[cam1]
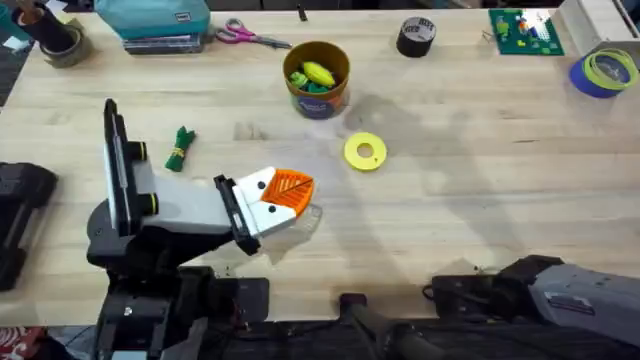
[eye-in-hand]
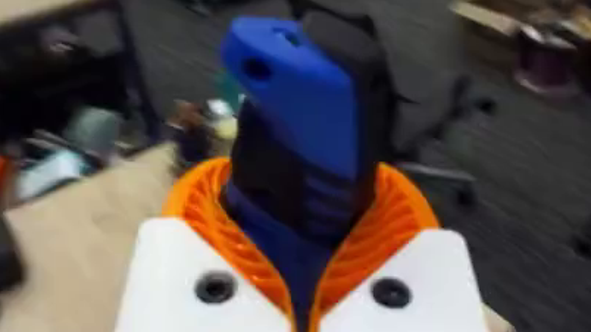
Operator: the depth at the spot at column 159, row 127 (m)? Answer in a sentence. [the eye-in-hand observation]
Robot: The estimated depth of the spot at column 159, row 127 from the camera is 2.80 meters.
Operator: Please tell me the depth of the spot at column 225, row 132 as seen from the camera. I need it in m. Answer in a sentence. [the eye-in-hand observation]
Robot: The scene depth at the spot at column 225, row 132 is 1.11 meters.
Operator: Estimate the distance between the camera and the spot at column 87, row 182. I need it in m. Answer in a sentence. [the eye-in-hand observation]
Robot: The distance from the camera to the spot at column 87, row 182 is 1.03 meters.
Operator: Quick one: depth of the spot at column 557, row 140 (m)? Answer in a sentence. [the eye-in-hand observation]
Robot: In camera coordinates, the spot at column 557, row 140 has a depth of 2.62 meters.
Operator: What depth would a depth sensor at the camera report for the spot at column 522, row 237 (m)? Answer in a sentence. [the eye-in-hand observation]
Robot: Measured from the camera, the spot at column 522, row 237 is 2.08 meters away.
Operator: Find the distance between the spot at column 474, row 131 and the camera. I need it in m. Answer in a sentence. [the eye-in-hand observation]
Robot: In camera coordinates, the spot at column 474, row 131 has a depth of 2.71 meters.
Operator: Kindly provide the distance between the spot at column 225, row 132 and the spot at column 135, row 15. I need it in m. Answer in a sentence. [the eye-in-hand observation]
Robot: The vector from the spot at column 225, row 132 to the spot at column 135, row 15 has a length of 3.50 meters.
